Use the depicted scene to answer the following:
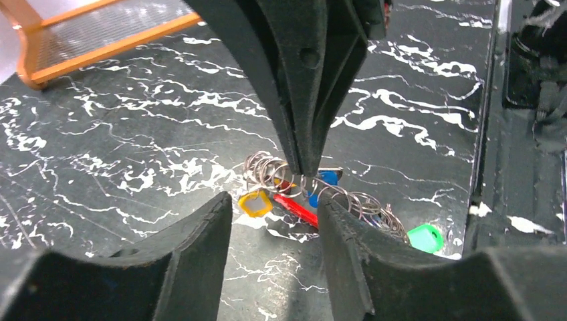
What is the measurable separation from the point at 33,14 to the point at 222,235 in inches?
25.01

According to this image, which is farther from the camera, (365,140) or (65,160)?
(65,160)

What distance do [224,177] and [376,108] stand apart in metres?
0.187

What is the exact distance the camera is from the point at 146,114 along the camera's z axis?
15.13 inches

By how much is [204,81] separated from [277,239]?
248 millimetres

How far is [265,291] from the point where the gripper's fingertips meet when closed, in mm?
131

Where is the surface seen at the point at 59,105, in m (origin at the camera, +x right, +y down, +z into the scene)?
(-0.326, -0.085, 0.425)

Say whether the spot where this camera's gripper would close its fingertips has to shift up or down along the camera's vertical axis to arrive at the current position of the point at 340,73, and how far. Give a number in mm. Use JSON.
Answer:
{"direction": "up", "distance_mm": 62}

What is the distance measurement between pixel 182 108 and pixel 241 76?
0.293 feet

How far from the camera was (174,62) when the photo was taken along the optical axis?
436 millimetres

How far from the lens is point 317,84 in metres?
0.120

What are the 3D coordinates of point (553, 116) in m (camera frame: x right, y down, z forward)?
(0.273, -0.046, 0.283)

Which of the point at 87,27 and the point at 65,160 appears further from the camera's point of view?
the point at 87,27

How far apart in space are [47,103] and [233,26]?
1.547 ft

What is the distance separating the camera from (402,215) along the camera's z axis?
25.9cm

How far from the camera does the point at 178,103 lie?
0.385m

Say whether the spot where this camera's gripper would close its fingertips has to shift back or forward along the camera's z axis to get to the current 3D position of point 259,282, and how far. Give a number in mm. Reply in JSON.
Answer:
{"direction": "forward", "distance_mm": 99}

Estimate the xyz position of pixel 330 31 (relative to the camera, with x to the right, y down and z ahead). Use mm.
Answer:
(24, -61, 133)

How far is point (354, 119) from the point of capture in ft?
1.066

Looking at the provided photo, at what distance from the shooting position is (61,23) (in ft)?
1.732

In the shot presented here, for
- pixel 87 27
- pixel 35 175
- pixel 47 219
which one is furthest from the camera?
pixel 87 27

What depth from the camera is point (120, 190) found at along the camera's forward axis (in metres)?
0.324

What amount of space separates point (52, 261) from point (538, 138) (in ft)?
1.231

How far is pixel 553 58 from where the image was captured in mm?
311

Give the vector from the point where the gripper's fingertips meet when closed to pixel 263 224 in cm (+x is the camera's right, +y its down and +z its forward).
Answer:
(-1.2, 4.0, 12.6)

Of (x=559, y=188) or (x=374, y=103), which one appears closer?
(x=559, y=188)

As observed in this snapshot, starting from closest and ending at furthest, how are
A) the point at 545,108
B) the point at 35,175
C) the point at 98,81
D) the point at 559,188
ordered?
the point at 559,188 < the point at 545,108 < the point at 35,175 < the point at 98,81
